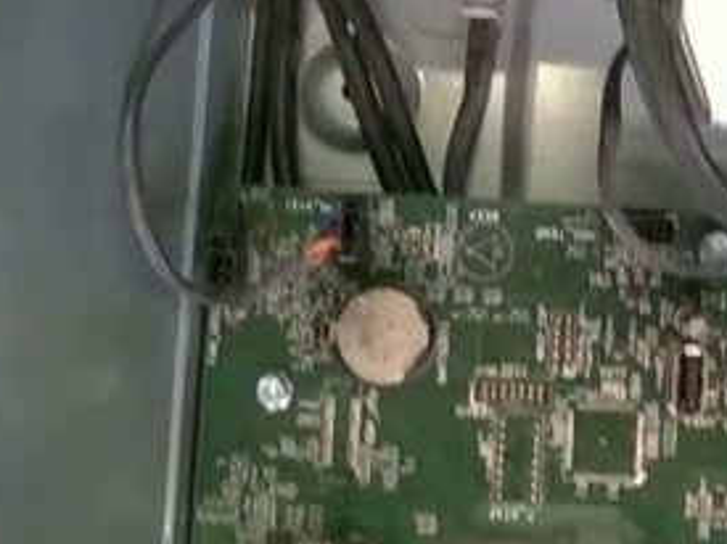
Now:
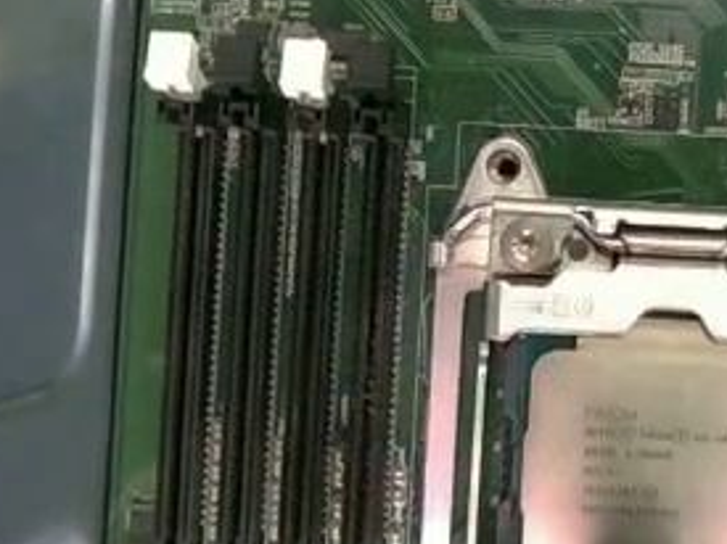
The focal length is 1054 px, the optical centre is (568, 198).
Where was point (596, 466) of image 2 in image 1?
out of view
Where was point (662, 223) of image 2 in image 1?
out of view
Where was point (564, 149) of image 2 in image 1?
out of view
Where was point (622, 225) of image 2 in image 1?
out of view
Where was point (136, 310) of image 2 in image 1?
out of view
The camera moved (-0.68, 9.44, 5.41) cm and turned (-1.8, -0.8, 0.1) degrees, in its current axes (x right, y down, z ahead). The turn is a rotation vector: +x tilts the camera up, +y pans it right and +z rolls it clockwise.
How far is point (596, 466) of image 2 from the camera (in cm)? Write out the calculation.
Match in image 1: out of view, so can't triangulate
Estimated depth ≈ 16.3 cm
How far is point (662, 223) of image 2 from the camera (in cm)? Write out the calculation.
Match in image 1: out of view, so can't triangulate
Estimated depth ≈ 16.6 cm
